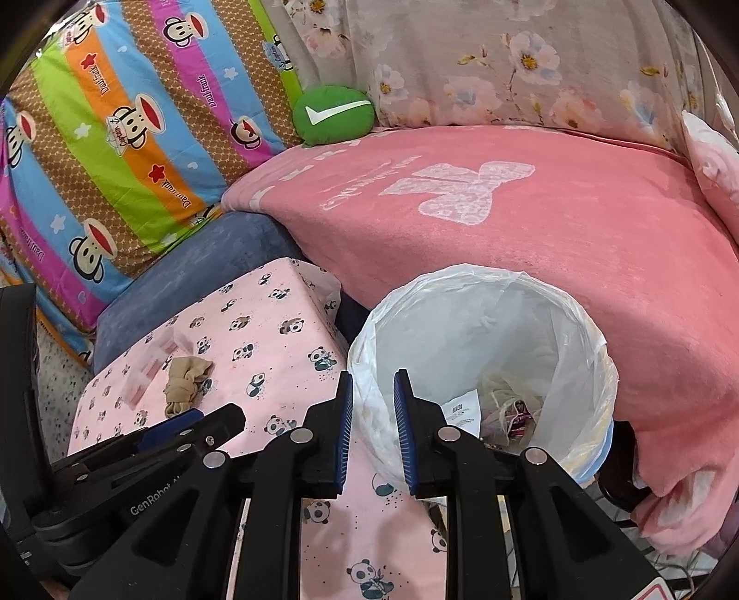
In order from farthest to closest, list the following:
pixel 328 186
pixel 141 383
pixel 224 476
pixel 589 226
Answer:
pixel 328 186 > pixel 141 383 > pixel 589 226 > pixel 224 476

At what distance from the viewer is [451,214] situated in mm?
374

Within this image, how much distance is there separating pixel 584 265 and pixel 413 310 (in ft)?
0.681

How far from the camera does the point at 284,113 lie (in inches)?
39.06

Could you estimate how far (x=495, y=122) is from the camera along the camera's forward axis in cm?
74.2

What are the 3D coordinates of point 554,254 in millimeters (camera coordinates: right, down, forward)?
(207, -64, 272)

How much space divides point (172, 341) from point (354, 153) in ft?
2.358

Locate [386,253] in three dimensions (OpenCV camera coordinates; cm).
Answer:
(2.4, -9.0, 44.6)

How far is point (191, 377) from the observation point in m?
0.305

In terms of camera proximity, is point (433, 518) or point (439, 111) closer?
point (433, 518)

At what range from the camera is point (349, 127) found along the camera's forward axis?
102.1cm

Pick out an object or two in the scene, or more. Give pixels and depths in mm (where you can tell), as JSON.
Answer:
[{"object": "white bag", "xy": [467, 314], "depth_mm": 350}, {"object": "knotted beige stocking", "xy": [187, 383], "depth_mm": 295}, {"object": "panda-print table", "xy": [257, 332], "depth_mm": 375}, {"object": "clear plastic wrapper", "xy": [147, 369]}, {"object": "striped monkey-print pillow", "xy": [116, 138]}]

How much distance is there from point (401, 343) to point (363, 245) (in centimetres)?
21.2

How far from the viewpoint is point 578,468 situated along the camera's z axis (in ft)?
0.474

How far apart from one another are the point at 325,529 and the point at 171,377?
0.859 ft

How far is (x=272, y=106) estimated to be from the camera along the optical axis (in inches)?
36.65

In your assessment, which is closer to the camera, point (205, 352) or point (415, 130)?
point (205, 352)

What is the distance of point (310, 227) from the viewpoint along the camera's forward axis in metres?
0.592
